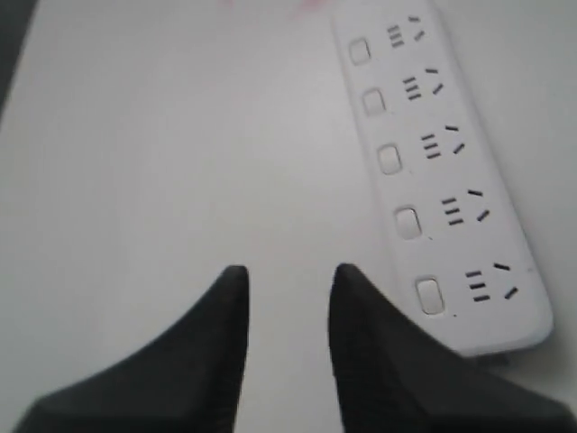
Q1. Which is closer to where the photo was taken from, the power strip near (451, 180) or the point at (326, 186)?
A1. The power strip near (451, 180).

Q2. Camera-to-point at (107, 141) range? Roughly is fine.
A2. 0.46 m.

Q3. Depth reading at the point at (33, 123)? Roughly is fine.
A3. 0.53 m.

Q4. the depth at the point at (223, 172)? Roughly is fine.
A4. 0.38 m.

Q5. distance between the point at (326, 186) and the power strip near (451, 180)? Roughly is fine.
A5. 0.10 m.

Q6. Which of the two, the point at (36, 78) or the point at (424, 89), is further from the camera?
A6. The point at (36, 78).

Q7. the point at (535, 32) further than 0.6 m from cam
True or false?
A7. False.

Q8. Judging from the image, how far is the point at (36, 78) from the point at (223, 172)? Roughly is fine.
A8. 0.33 m.

